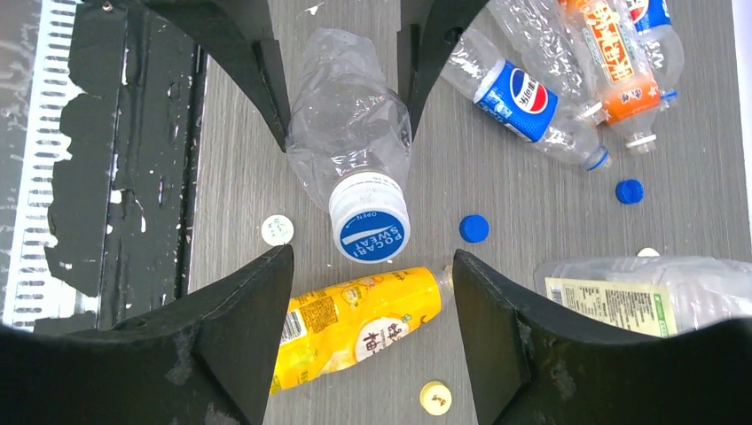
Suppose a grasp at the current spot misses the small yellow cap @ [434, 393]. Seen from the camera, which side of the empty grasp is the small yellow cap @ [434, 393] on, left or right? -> Right
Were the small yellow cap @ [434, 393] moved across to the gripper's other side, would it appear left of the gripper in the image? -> Yes
